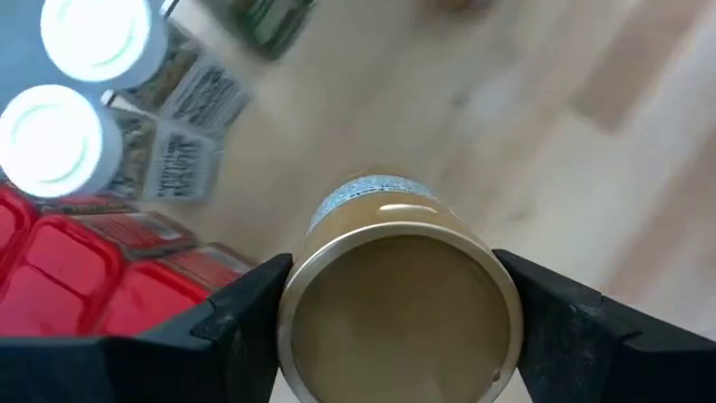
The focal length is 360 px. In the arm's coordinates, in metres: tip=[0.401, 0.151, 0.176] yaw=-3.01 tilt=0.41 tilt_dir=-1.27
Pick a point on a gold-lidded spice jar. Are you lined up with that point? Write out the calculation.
Gold-lidded spice jar: at (398, 302)
Where the gripper would land: (393, 267)
Error right in the image ≈ 0.001 m
Error up in the image ≈ -0.005 m
Image right, in the arm's axes = (cos(yaw), sin(yaw)) = (cos(-3.01), sin(-3.01)) = (-0.991, -0.131)
Image up, in the arm's axes = (-sin(yaw), cos(yaw)) = (0.131, -0.991)
Move = error right × image right + error up × image up = 0.001 × (-0.991, -0.131) + (-0.005) × (0.131, -0.991) = (-0.002, 0.005) m
Target = tip + move = (0.401, 0.151) + (-0.002, 0.005) = (0.399, 0.156) m
Length of the move = √((-0.002)² + 0.005²) = 0.005 m
Lined up (within 0.02 m)? 0.005 < 0.02, so yes
